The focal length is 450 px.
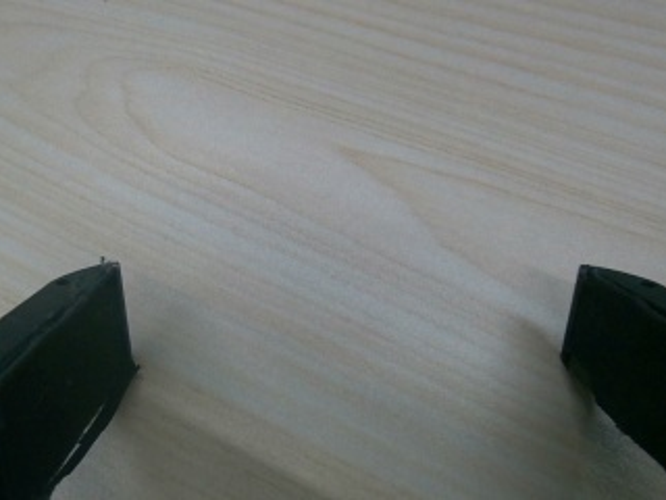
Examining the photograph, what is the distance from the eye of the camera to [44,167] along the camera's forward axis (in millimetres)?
116

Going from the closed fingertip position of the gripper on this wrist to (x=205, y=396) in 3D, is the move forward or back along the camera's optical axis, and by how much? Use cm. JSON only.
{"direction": "back", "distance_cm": 2.1}

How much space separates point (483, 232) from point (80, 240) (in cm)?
9.9

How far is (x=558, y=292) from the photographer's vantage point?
4.17 inches

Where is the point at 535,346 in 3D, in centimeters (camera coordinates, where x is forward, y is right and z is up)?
(10.0, 4.3, -2.1)

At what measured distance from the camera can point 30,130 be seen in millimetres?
121

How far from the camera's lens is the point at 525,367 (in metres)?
0.098

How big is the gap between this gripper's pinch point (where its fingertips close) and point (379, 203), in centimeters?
2.1

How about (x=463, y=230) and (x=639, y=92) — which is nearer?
(x=463, y=230)

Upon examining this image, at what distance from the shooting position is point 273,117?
0.415 feet

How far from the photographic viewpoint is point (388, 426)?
0.298 ft

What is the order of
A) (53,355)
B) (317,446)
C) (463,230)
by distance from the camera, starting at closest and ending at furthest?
(53,355) < (317,446) < (463,230)

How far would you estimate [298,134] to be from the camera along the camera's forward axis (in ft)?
0.406

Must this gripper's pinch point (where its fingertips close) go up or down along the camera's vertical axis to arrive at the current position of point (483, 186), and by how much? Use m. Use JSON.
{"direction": "up", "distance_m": 0.023}

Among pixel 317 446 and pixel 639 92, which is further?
pixel 639 92

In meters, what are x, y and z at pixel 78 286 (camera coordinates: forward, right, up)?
(0.070, -0.041, -0.006)

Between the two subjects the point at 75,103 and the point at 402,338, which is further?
the point at 75,103

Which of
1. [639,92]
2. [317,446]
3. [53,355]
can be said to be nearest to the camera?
[53,355]

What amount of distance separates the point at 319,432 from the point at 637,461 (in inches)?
2.42

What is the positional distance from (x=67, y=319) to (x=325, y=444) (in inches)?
2.08

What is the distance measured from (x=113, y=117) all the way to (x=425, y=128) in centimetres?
8.8

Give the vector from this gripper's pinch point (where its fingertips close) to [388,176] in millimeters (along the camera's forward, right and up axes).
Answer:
(6, 12, 26)

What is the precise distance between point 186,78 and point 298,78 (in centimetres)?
3.4

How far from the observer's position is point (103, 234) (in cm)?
10.7

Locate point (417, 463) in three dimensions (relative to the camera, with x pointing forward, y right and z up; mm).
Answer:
(88, 16, -41)

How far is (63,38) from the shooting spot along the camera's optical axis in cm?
13.8
